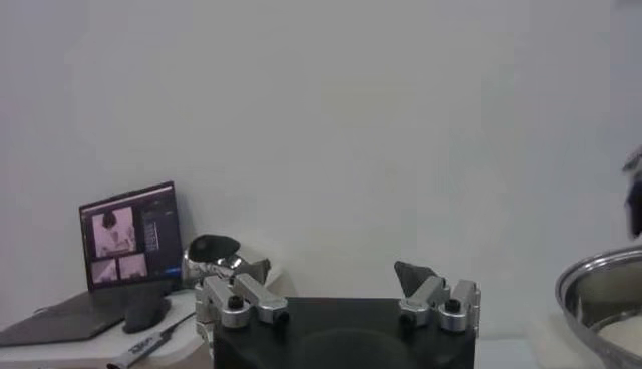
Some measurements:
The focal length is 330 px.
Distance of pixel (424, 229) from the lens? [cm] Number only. 67.1
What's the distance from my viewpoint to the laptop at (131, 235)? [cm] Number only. 90.6
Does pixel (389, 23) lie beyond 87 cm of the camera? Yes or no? No.
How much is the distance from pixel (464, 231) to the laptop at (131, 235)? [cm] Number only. 85.0
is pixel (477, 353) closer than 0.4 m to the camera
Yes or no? No.
